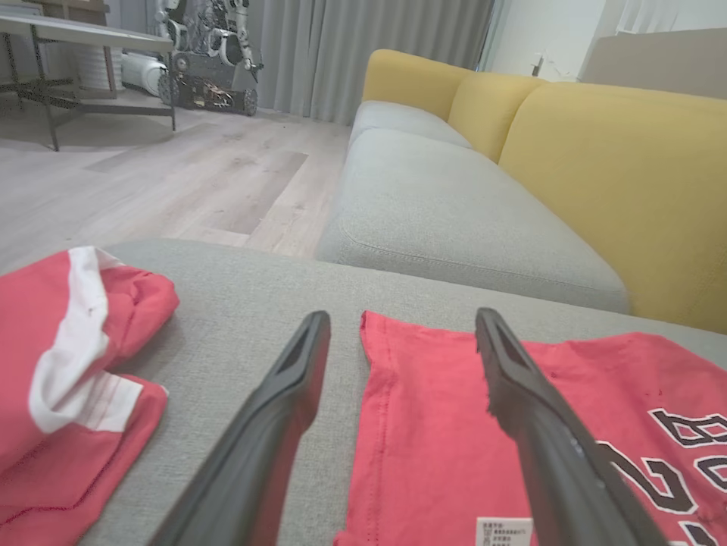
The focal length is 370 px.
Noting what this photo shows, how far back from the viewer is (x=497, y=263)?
589mm

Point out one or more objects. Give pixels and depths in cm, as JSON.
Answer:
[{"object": "garment", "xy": [431, 424], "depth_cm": 23.0}]

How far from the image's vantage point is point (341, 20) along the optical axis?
10.580 feet

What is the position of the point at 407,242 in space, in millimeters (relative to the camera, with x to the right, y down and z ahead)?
(71, -49, 589)

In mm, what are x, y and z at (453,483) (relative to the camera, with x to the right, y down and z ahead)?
(51, 119, 198)

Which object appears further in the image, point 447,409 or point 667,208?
point 667,208

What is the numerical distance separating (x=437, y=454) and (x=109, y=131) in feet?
7.760

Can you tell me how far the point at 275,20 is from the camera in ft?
10.610

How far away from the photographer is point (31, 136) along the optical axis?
5.637ft

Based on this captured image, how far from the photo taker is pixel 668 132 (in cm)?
66.3

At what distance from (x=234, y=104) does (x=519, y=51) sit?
2115 millimetres

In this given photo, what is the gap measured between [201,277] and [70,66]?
329.4 centimetres

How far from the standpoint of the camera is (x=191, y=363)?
0.848 feet

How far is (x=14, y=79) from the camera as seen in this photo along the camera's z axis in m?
1.997

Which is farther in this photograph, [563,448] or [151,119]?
[151,119]

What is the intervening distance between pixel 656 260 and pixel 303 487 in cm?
72.6

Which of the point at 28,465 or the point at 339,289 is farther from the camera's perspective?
the point at 339,289

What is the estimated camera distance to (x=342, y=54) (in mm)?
3344
